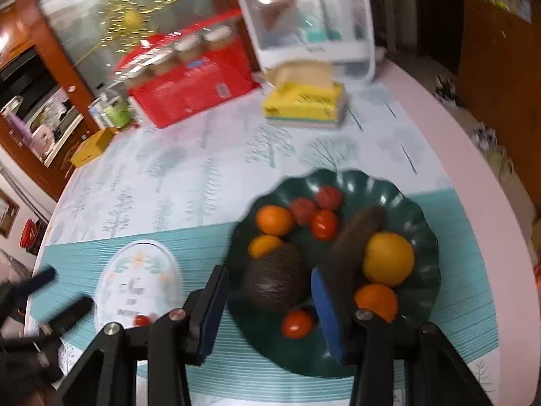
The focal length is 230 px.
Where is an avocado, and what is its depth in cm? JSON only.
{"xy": [274, 279], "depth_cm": 19.9}
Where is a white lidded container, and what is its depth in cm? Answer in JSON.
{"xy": [306, 17], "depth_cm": 36.1}
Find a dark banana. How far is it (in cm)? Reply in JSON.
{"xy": [354, 237], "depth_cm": 21.9}
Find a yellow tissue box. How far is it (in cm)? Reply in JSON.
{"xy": [303, 105], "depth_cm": 34.8}
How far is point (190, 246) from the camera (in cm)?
31.1
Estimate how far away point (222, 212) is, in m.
0.329
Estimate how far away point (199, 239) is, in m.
0.313
